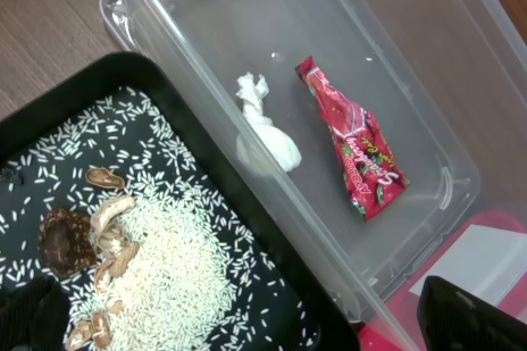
1. How much does the wrist need to advance for the fingertips to be even with the crinkled red wrapper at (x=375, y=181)? Roughly is fine.
184 millimeters
2. Should you shift left or right to be lined up with the crinkled red wrapper?
right
